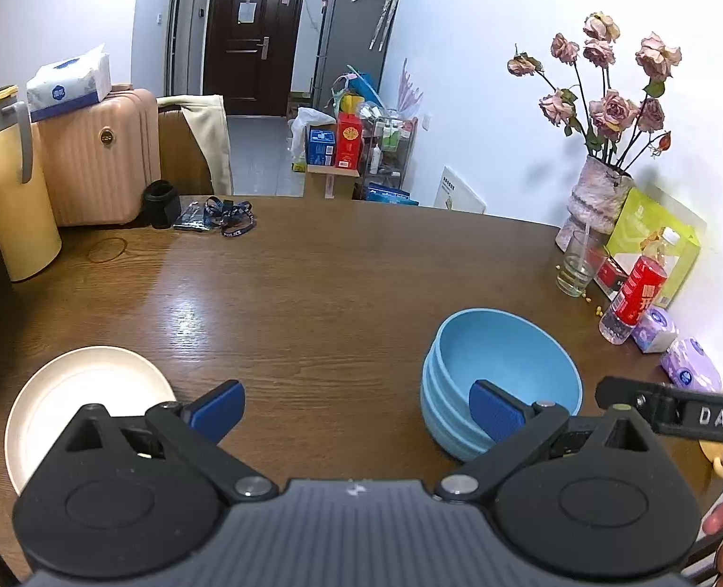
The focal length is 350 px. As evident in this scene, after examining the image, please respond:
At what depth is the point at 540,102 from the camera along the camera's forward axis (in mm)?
575

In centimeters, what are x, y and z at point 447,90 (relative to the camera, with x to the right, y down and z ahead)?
(43.4, -101.7, 152.4)

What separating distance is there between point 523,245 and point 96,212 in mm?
859

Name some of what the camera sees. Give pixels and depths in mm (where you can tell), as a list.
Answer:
- cream plate (83, 397)
- yellow kettle (9, 189)
- pink suitcase (99, 155): 424 mm
- black cup (161, 203): 511 mm

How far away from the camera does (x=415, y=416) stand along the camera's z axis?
352 millimetres

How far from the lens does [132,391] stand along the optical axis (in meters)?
0.294

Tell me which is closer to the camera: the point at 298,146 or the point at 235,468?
the point at 235,468

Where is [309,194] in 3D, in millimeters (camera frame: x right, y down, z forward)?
(-312, -596, 2056)

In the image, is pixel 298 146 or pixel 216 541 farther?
pixel 298 146

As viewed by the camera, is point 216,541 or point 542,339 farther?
point 542,339

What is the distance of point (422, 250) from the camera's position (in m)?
0.614

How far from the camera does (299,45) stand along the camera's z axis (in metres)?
3.739

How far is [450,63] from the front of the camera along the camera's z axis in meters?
1.471

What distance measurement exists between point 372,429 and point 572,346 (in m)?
0.353

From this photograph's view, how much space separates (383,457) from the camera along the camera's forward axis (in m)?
0.310

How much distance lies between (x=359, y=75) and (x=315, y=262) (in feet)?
7.090

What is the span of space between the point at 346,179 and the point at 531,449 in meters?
2.045

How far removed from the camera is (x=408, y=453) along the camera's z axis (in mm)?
317
